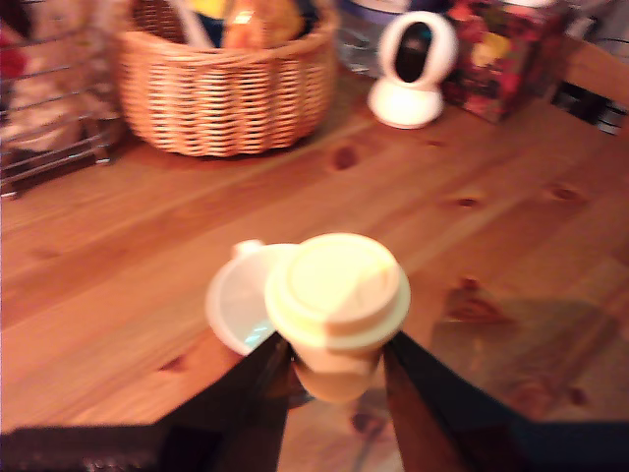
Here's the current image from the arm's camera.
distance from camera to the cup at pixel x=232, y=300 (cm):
27.5
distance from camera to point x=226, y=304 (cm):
26.7
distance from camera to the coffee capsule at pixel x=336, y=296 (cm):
9.6
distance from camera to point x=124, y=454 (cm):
5.5
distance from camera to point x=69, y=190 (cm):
42.0
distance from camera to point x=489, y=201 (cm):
44.8
